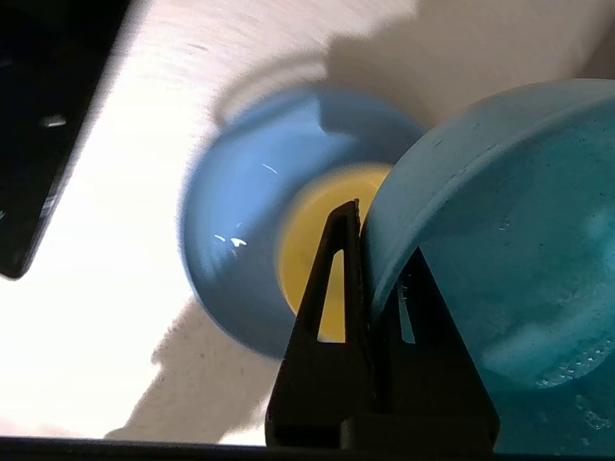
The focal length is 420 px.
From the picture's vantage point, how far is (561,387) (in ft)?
0.496

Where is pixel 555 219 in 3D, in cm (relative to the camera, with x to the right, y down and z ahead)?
(8.6, -0.4, 14.1)

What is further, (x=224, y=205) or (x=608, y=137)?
(x=224, y=205)

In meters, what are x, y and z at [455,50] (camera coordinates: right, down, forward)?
(0.106, -0.128, 0.292)

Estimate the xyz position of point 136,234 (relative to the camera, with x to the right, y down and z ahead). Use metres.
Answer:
(-0.133, 0.003, 0.329)

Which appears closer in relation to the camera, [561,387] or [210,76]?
[561,387]

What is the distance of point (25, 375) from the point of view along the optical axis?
1.148 ft

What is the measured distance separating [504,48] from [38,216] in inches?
14.34

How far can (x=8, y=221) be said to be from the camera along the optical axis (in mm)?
321

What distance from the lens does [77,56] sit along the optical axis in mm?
296

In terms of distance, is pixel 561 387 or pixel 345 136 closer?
pixel 561 387

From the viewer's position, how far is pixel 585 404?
0.471 ft

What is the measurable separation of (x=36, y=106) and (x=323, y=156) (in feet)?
0.684

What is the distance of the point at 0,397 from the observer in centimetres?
35.2

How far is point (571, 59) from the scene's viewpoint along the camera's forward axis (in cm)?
29.4

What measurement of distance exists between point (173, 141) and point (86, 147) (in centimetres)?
6.4

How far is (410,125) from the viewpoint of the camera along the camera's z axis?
11.48 inches

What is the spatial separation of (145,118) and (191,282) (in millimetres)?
124

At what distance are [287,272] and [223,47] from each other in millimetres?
164

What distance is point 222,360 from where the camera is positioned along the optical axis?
1.155ft

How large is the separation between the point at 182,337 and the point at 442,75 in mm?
288
